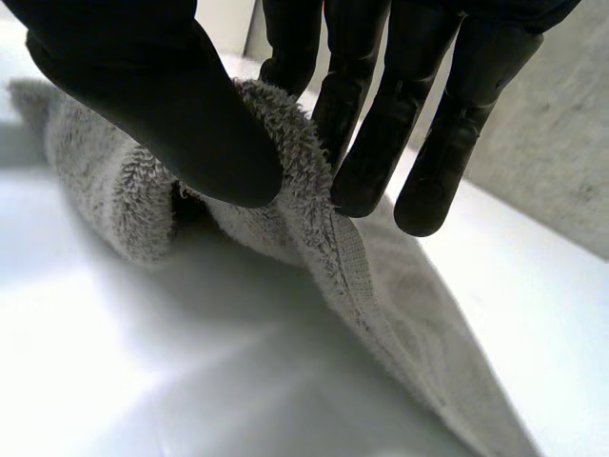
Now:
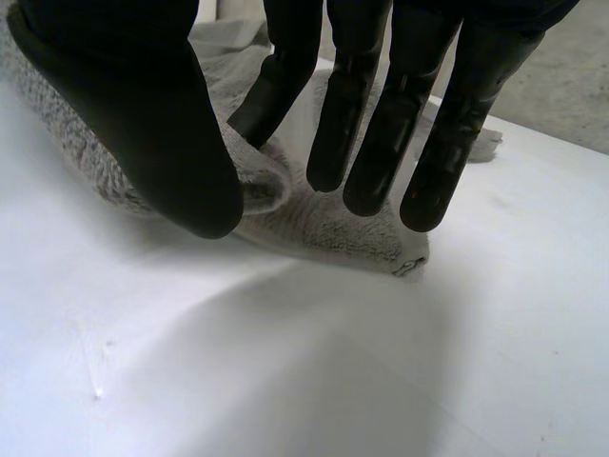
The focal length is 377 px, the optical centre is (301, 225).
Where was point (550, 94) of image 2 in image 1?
[537, 183]
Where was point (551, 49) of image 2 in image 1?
[543, 145]
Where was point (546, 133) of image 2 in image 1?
[530, 216]
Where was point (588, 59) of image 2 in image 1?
[573, 161]
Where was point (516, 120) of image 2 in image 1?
[505, 199]
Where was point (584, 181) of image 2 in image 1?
[553, 275]
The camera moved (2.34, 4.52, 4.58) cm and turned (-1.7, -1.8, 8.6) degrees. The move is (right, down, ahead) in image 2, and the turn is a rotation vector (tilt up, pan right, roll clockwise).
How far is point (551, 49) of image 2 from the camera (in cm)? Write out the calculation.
In image 1: (543, 145)
Lens distortion: small
With the camera's turn undone = (543, 145) rotated by (1.7, 1.8, -8.6) degrees = (546, 94)
Parallax in y = 94 - 49 = 45 px
Pixels from centre = 94 - 225 = -131 px
Depth = (focal length · move down - pixels from centre · move ahead) / parallax = (377 · 4.52 - (-131) · 4.58) / 45 = (1704.04 - (-599.98)) / 45 = 2304.02 / 45 = 51.2 cm
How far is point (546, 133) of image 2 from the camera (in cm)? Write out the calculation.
In image 1: (530, 216)
Lens distortion: small
With the camera's turn undone = (530, 216) rotated by (1.7, 1.8, -8.6) degrees = (542, 169)
Parallax in y = 169 - 133 = 36 px
Pixels from centre = 169 - 225 = -56 px
Depth = (focal length · move down - pixels from centre · move ahead) / parallax = (377 · 4.52 - (-56) · 4.58) / 36 = (1704.04 - (-256.48)) / 36 = 1960.52 / 36 = 54.5 cm
